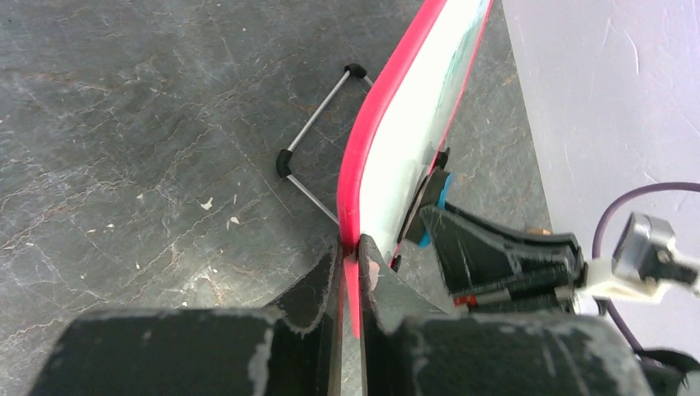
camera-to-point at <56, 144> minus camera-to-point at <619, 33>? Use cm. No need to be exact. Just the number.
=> -34
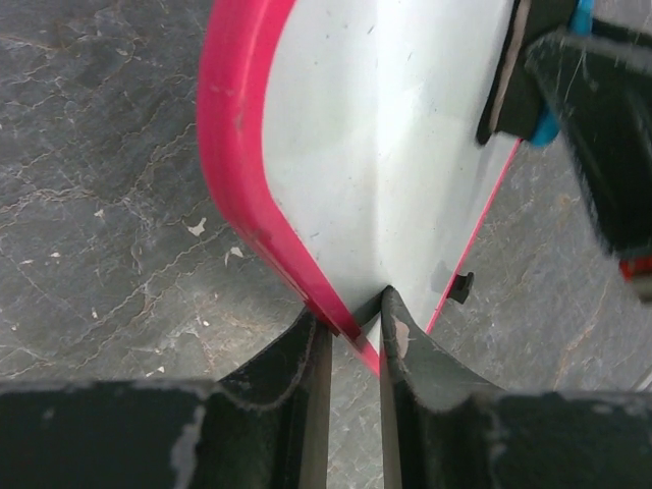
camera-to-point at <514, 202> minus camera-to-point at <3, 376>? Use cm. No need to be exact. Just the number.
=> 18
